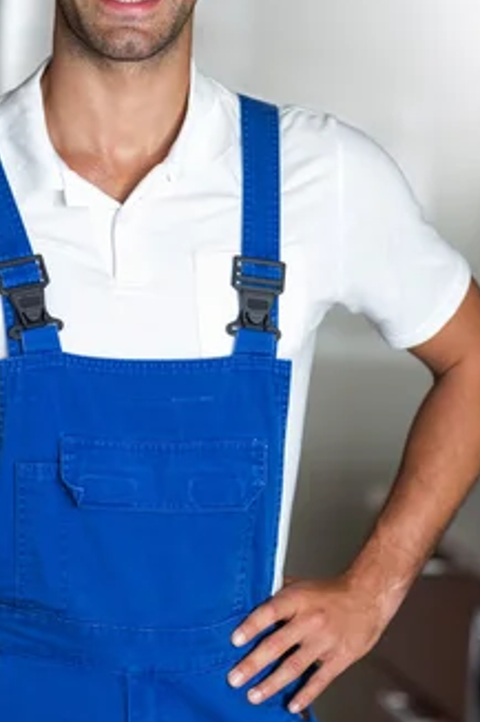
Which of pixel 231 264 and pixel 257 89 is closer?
pixel 231 264

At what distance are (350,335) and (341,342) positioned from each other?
0.07 feet

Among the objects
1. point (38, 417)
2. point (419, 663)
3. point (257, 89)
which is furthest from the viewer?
point (257, 89)

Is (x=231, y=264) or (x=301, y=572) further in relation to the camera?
(x=301, y=572)

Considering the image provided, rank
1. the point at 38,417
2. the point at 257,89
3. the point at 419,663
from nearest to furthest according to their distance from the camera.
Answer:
the point at 38,417 → the point at 419,663 → the point at 257,89

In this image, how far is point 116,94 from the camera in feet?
5.99

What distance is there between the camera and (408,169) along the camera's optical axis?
392 centimetres

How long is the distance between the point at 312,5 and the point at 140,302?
224 cm

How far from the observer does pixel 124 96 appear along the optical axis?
1824mm

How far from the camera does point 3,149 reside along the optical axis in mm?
1778

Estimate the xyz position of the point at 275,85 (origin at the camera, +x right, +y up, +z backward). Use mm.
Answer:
(70, 542, -3844)

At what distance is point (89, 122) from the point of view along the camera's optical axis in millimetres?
1829

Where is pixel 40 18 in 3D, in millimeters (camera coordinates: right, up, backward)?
(-380, 654, -3715)

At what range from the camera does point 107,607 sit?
65.4 inches

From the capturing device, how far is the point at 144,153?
1836 millimetres

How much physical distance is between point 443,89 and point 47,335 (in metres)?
2.39

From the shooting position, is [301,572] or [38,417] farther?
[301,572]

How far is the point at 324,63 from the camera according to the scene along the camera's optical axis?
12.7ft

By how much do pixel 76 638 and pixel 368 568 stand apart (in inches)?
13.2

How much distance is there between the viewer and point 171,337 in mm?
1710

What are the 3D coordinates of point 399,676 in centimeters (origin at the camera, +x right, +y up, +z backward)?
(27, -53, -333)

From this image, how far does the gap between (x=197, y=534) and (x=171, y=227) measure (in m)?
0.28

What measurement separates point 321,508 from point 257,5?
101 centimetres
